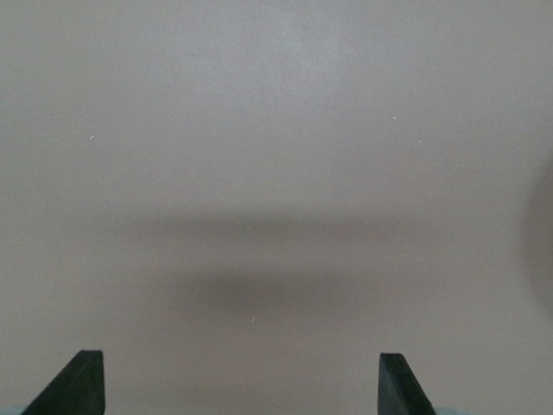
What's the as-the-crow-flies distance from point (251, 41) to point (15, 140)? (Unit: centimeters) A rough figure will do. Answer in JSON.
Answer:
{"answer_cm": 29}
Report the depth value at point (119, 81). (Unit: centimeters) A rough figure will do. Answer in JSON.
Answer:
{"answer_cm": 51}
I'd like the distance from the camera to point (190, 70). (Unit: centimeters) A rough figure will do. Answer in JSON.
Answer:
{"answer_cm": 51}
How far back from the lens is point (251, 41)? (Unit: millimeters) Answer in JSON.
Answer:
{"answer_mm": 500}
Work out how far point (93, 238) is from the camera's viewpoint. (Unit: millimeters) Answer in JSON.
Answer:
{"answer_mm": 539}
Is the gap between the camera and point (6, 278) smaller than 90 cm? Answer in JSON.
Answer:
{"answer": true}
